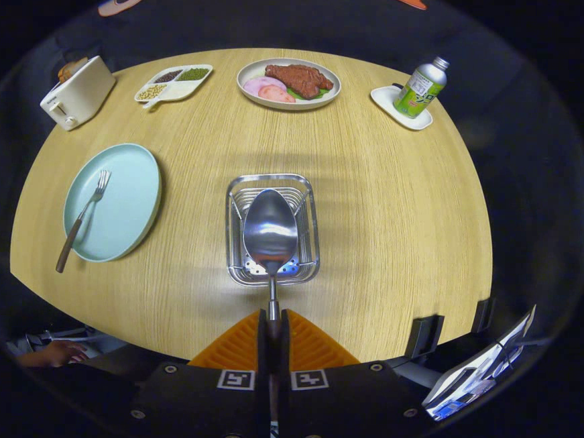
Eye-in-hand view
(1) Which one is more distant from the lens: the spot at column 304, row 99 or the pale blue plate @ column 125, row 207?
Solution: the spot at column 304, row 99
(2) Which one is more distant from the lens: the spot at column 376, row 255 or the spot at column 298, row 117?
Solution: the spot at column 298, row 117
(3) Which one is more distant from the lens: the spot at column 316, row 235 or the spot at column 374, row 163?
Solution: the spot at column 374, row 163
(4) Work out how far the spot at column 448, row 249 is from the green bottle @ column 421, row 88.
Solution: 32.0 centimeters
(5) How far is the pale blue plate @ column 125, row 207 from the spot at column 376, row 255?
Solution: 36.6 centimeters
